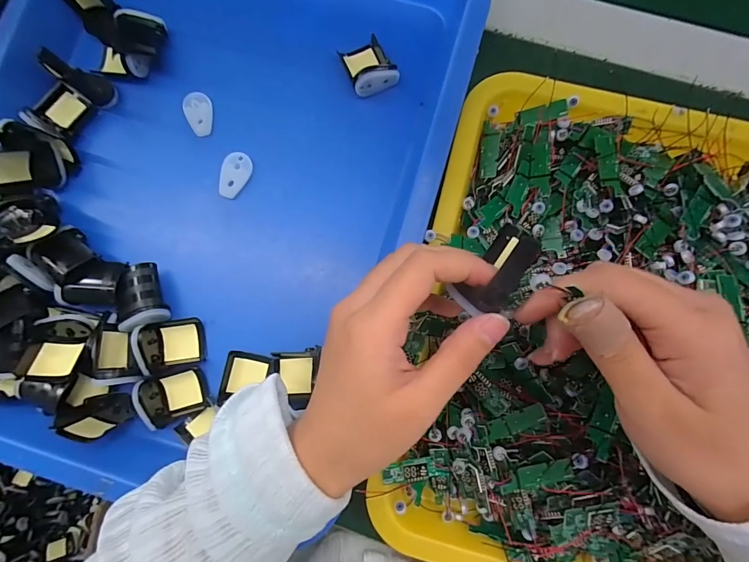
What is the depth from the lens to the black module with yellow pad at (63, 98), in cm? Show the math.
Edges: (36, 55), (118, 95)
True size parallel to the image plane ~ 6.9 cm
Size in the image = sqrt((118 - 36)**2 + (95 - 55)**2) = 91 px
Focal length ~ 370 px
Depth = focal length * true size / size in the image = 370 * 6.9 / 91 = 28.1 cm
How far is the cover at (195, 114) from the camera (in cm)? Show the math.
Edges: (191, 92), (206, 136)
True size parallel to the image plane ~ 3.7 cm
Size in the image = sqrt((206 - 191)**2 + (136 - 92)**2) = 46 px
Depth = focal length * true size / size in the image = 370 * 3.7 / 46 = 29.8 cm
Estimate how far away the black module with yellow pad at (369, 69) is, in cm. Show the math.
Edges: (371, 36), (397, 83)
True size parallel to the image plane ~ 4.2 cm
Size in the image = sqrt((397 - 371)**2 + (83 - 36)**2) = 54 px
Depth = focal length * true size / size in the image = 370 * 4.2 / 54 = 28.8 cm
